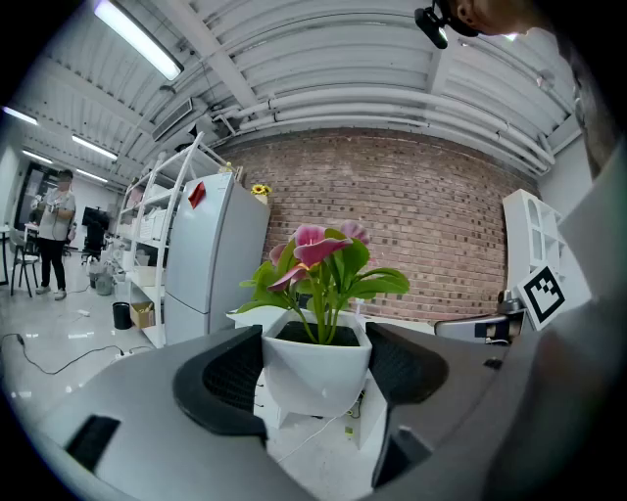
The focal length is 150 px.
Please compute the straight-line distance between the spot at pixel (388, 201) and the spot at pixel (445, 284). In centimeters, please.

82.5 cm

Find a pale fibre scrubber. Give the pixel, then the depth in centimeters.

No pale fibre scrubber in view

Find the flower pot and give the pixel.

(316, 374)

Now determine: the spot at pixel (252, 337) or the spot at pixel (214, 140), which is farther from the camera?

The spot at pixel (214, 140)

